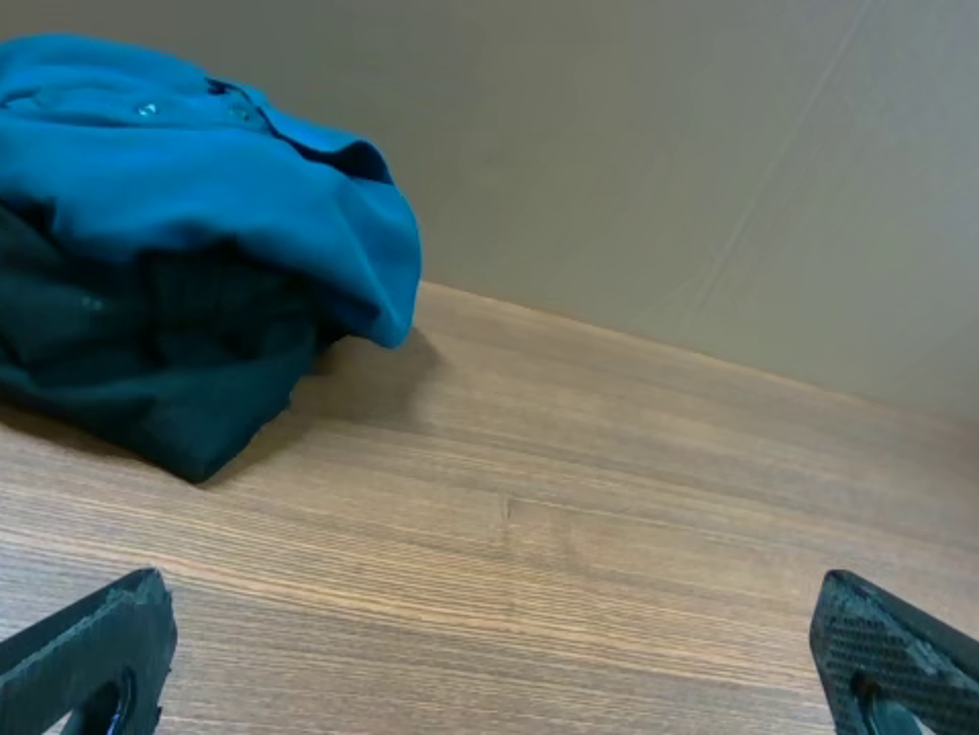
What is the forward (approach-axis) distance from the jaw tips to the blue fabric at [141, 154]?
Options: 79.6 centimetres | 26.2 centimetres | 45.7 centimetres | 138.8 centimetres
26.2 centimetres
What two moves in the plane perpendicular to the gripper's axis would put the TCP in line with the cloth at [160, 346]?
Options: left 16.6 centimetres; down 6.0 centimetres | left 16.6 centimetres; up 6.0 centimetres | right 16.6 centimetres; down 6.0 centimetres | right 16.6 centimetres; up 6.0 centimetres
left 16.6 centimetres; down 6.0 centimetres
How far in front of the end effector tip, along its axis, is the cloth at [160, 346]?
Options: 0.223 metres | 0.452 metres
0.223 metres
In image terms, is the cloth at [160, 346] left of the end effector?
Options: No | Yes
Yes
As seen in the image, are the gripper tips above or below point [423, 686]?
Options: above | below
above
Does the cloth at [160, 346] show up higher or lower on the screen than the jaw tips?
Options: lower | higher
higher
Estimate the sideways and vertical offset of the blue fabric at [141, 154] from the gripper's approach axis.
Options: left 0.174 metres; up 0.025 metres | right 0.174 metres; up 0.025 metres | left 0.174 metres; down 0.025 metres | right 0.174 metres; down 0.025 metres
left 0.174 metres; up 0.025 metres
